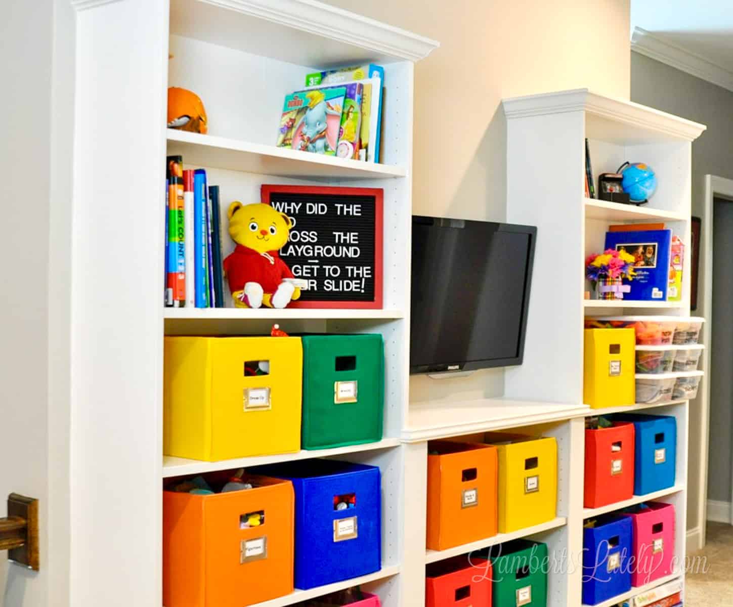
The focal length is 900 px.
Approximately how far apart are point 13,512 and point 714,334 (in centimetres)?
495

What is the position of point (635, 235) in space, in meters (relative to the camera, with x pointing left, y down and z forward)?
(-1.09, -0.27, 3.63)

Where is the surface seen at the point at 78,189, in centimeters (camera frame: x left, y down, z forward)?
(66, -26, 205)

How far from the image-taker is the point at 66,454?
2.05 m

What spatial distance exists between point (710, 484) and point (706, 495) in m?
0.20

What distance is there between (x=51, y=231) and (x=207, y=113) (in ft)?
1.79

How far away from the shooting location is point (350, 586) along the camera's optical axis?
2.29 m

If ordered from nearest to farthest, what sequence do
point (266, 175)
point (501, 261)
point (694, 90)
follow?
point (266, 175) → point (501, 261) → point (694, 90)

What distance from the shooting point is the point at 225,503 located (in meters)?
2.00

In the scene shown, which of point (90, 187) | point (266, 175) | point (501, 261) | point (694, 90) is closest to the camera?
point (90, 187)

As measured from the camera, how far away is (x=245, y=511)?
2041mm

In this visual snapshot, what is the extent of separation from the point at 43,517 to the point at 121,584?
0.25m

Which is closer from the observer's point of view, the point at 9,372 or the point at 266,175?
the point at 9,372

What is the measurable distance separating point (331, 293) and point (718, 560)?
11.9 feet

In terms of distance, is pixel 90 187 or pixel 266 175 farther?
pixel 266 175

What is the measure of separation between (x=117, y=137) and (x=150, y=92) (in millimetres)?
143

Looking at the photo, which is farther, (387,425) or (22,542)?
(387,425)

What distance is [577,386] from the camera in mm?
3119

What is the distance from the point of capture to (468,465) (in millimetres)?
2703

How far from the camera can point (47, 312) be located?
6.69ft

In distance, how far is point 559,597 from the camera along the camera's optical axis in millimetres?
3064

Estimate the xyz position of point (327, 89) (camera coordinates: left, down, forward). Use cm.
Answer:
(10, -57, 241)

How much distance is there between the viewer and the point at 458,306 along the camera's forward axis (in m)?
2.99
